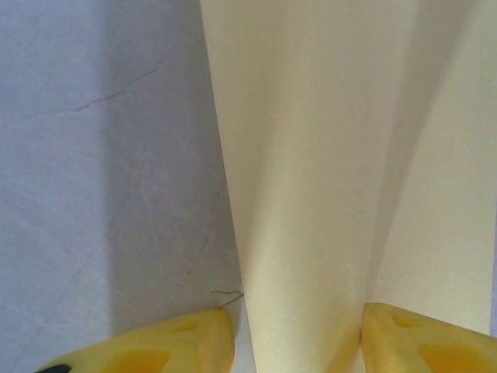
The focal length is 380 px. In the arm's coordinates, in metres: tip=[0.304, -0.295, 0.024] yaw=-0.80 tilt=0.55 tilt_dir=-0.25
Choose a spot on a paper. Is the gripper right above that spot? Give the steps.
Paper: pixel (358, 59)
Spot straight below the gripper: (284, 315)
Offset right in the picture ≈ 0.020 m
Offset up in the picture ≈ 0.064 m
Picture right, in the arm's axes = (cos(yaw), sin(yaw)) = (cos(-0.80), sin(-0.80)) = (0.697, -0.717)
Picture up, in the arm's axes = (-sin(yaw), cos(yaw)) = (0.717, 0.697)
Move = offset right * picture right + offset up * picture up = 0.020 * (0.697, -0.717) + 0.064 * (0.717, 0.697) = (0.060, 0.030) m
New position = tip + move = (0.304, -0.295) + (0.060, 0.030) = (0.364, -0.265) m
Length of the move = sqrt(0.060^2 + 0.030^2) = 0.067 m
Lined up (within 0.02 m)? 0.067 >= 0.02, so no
